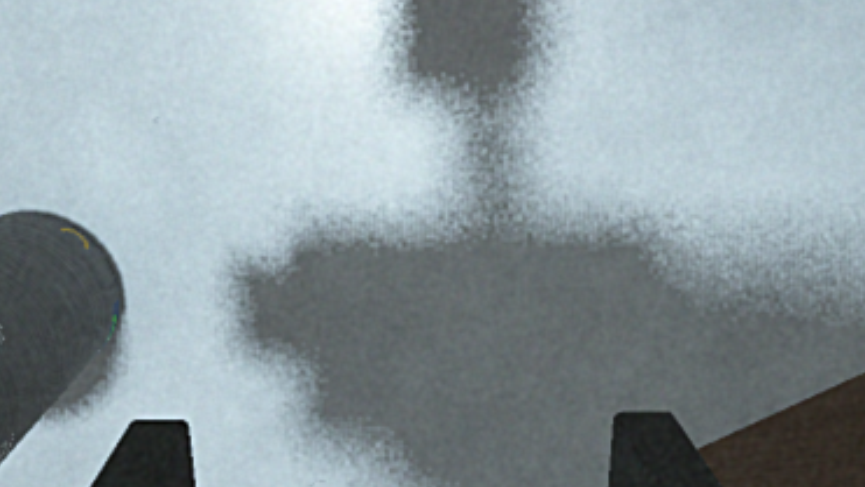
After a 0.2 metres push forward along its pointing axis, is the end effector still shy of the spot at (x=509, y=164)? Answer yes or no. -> no
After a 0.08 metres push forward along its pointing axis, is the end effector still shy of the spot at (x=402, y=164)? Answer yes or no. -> yes
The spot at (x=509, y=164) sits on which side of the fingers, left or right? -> right
